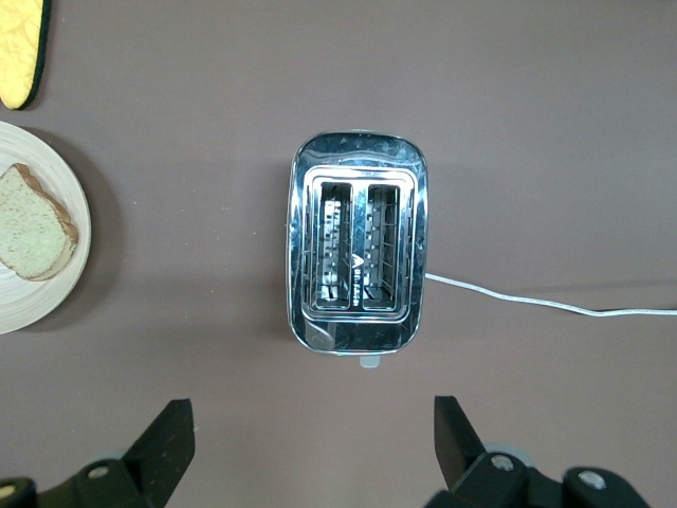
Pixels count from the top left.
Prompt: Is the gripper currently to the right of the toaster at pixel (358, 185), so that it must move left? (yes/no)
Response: No

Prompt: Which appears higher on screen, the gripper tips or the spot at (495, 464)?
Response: The gripper tips

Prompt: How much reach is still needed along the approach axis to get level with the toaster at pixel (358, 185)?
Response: 29.2 cm

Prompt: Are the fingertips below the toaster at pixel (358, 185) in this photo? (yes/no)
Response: Yes

